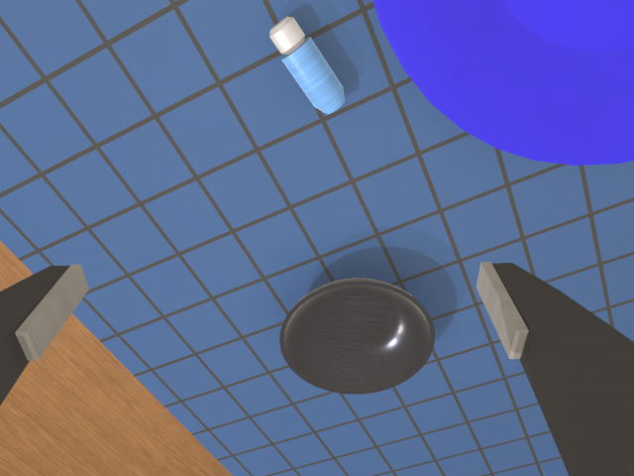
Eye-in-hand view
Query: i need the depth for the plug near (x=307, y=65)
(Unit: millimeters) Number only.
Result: 233
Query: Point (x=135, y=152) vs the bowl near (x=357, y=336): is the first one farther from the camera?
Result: No.
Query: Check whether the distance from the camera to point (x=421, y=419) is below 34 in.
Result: Yes.
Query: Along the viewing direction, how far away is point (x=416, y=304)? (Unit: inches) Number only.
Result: 12.0
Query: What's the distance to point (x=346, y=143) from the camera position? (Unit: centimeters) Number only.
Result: 27.4
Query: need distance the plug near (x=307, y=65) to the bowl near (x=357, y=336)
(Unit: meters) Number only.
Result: 0.201
